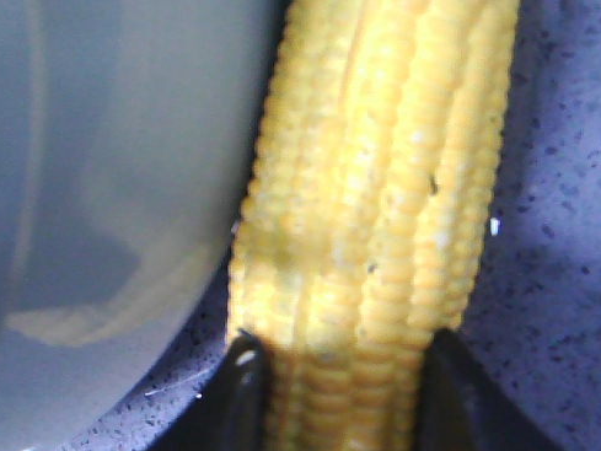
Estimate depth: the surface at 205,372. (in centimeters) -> 16.1
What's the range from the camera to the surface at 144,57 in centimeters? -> 8.8
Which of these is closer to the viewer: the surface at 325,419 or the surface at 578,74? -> surface at 325,419
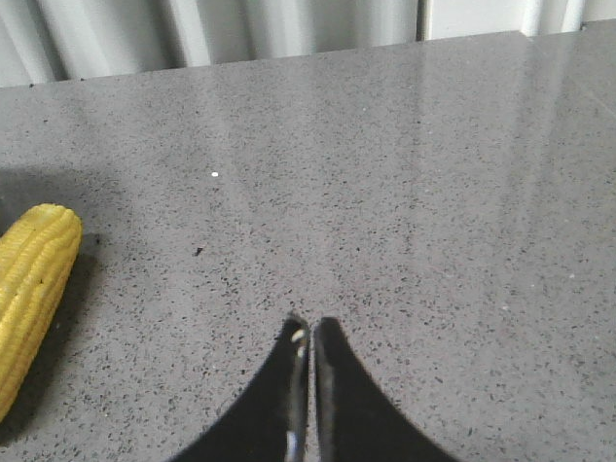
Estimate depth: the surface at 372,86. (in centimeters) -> 50.3
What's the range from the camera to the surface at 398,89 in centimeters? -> 48.9
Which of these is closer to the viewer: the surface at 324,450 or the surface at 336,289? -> surface at 324,450
